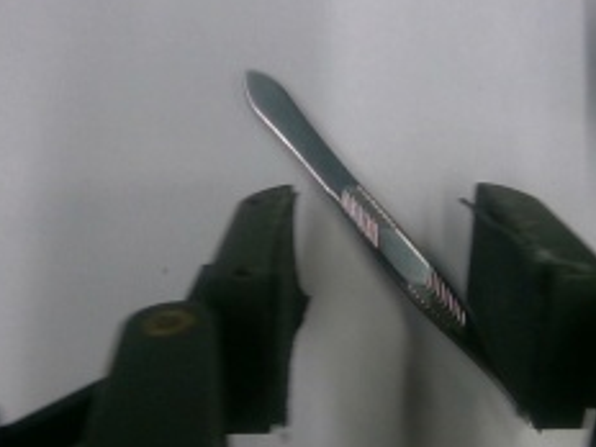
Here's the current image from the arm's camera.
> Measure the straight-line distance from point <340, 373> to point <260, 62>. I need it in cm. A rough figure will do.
6 cm
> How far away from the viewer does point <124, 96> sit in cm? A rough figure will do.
12 cm
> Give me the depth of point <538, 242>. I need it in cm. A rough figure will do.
8 cm
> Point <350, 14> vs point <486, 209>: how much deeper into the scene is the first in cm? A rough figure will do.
3 cm
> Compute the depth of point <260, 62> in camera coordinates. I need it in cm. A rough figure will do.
12 cm
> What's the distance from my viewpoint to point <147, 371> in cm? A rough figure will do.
6 cm
